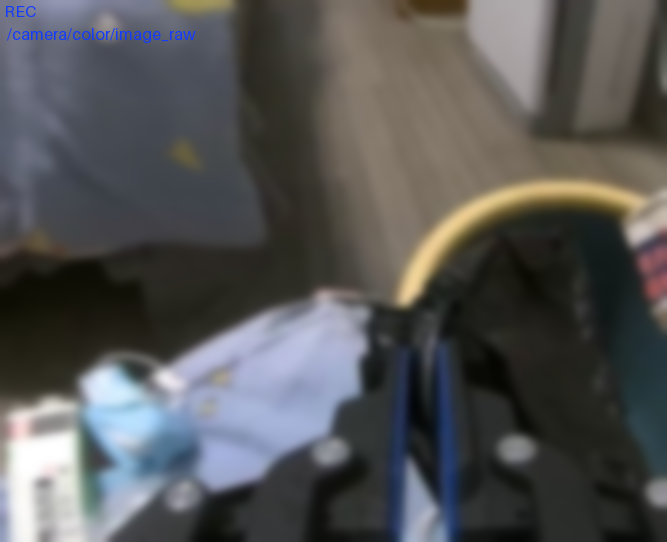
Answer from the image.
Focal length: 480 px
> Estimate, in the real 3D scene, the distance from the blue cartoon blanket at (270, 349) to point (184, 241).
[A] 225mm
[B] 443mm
[A] 225mm
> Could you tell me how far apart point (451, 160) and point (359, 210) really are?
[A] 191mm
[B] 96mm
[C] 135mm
[A] 191mm
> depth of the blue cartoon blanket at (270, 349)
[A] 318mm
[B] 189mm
[A] 318mm
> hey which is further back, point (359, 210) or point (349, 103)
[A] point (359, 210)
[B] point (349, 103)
[B] point (349, 103)
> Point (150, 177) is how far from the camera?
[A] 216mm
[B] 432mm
[B] 432mm
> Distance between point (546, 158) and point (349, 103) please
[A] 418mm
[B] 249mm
[A] 418mm
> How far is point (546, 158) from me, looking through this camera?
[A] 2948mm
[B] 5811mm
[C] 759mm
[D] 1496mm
[C] 759mm
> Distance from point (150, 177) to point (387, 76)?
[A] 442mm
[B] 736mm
[B] 736mm
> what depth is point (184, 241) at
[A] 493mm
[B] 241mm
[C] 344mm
[A] 493mm
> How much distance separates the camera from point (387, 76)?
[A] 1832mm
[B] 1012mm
[B] 1012mm
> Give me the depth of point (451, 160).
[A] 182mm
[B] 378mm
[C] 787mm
[C] 787mm
